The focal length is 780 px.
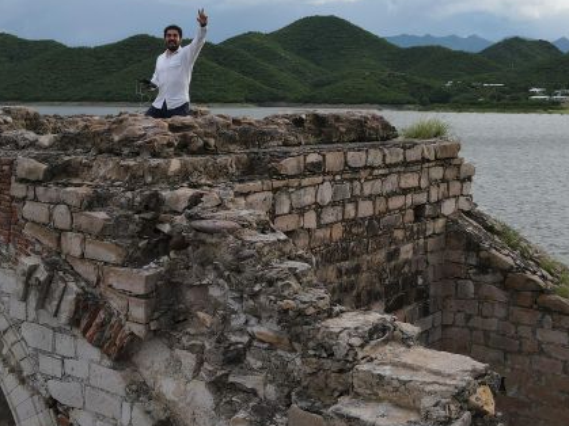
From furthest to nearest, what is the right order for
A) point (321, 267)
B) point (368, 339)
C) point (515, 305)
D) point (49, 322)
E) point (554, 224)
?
point (554, 224)
point (515, 305)
point (321, 267)
point (49, 322)
point (368, 339)

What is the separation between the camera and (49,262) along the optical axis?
18.5ft

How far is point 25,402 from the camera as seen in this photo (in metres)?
5.90

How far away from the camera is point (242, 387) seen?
193 inches

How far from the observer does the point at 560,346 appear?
26.3 feet

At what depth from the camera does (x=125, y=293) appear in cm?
522

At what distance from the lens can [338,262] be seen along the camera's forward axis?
706cm

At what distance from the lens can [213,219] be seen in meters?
5.26

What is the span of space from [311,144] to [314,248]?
1.35 metres

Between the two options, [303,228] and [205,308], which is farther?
[303,228]

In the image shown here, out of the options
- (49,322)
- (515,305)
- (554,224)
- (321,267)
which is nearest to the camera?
(49,322)

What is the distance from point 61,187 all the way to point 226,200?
3.94ft

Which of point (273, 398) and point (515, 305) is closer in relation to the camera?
point (273, 398)

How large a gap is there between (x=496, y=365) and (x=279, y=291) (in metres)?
4.31

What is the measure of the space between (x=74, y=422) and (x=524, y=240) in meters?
5.43

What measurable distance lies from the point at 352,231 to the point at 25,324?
9.83 feet

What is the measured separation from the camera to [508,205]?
103 feet

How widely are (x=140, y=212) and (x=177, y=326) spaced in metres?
0.81

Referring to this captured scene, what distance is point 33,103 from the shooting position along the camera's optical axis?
69809mm

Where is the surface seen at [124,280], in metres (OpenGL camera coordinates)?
(-1.08, -0.45, -5.19)

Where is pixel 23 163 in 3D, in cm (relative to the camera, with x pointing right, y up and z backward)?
(-199, 38, -583)

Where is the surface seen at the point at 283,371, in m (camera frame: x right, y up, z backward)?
(-0.01, -0.95, -4.75)

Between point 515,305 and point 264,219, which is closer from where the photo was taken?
point 264,219
